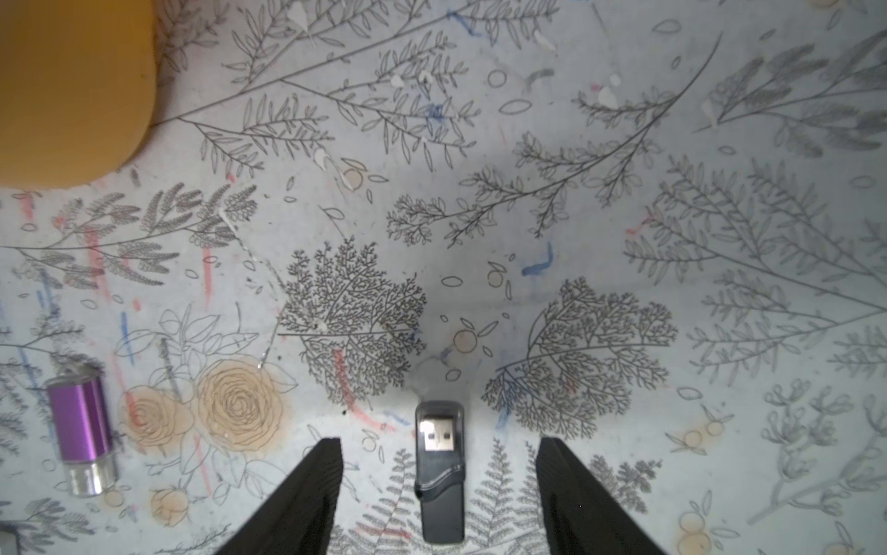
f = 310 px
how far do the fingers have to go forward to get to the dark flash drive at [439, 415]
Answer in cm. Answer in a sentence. Measured along the approach axis, the fingertips are short of the dark flash drive by 2.3 cm.
